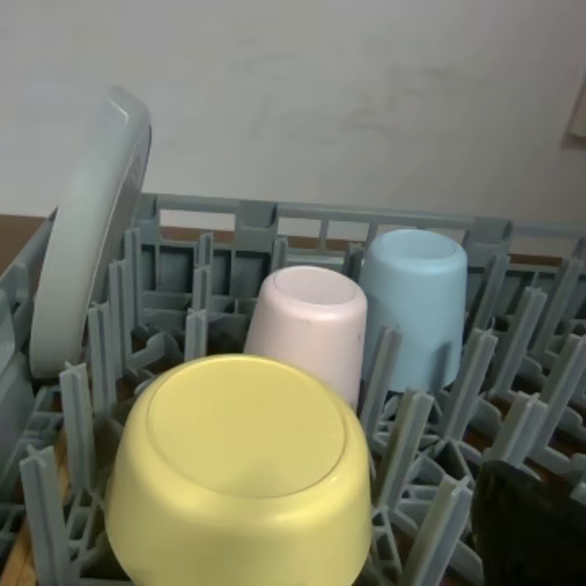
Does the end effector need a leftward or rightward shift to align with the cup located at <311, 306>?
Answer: Right.
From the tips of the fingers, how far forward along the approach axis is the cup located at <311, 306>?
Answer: 17.0 cm.
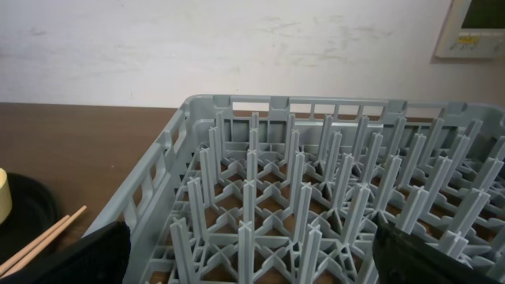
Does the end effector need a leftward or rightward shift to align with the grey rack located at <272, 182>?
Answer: Right.
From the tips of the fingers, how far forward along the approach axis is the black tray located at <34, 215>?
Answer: 17.5 cm.
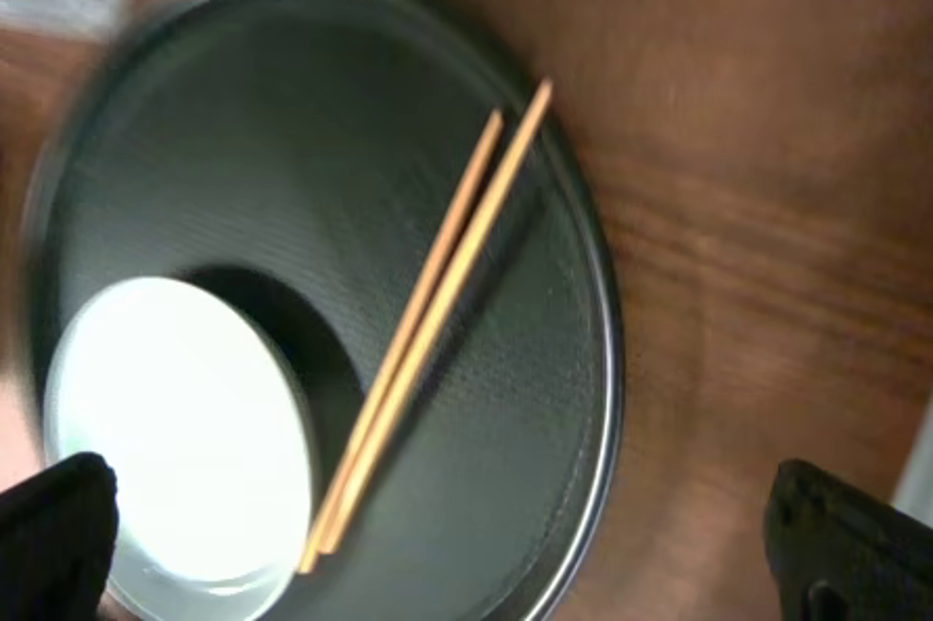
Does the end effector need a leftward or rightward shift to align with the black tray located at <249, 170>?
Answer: Left.
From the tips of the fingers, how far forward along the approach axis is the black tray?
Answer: 26.1 cm.
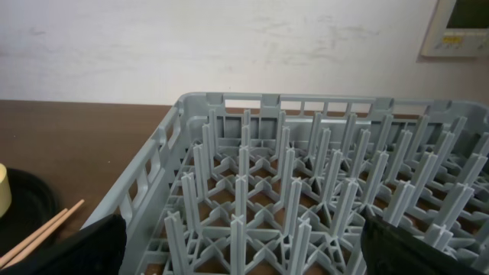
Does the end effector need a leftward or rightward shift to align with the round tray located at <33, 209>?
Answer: Left.
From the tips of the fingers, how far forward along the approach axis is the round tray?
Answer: 17.5 cm.
